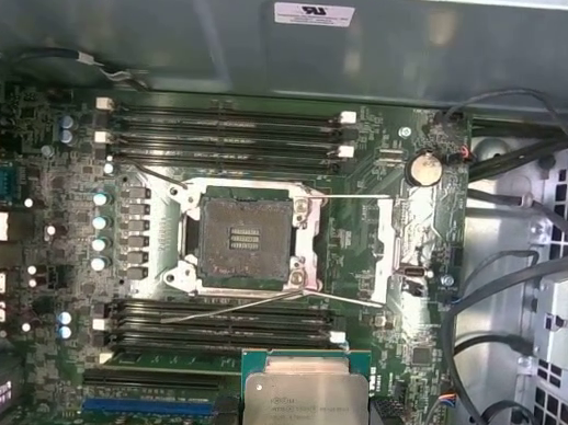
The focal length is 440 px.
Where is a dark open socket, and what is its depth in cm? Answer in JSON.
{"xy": [245, 240], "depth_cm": 28.2}
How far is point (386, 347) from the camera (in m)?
0.29
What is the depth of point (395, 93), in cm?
26.3
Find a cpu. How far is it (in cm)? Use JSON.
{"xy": [303, 423], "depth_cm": 14.5}
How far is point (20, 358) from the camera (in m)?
0.29
